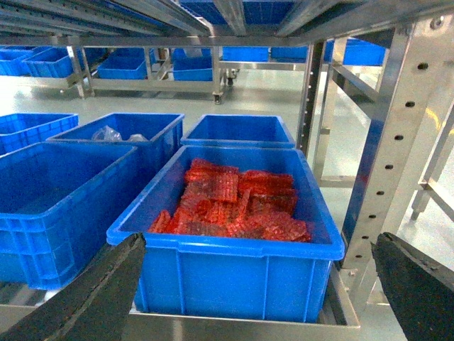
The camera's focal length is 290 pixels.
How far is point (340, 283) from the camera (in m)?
0.539
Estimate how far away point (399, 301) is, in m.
0.087
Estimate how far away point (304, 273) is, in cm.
41.3
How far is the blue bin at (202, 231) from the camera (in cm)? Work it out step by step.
Actual size ≈ 34.6 cm
Endpoints: (110, 227), (340, 237)
Size in the image = sqrt((340 - 110)^2 + (237 - 227)^2) = 230 px
Distance from the camera = focal length * actual size / size in the image = 290 * 34.6 / 230 = 43.6 cm
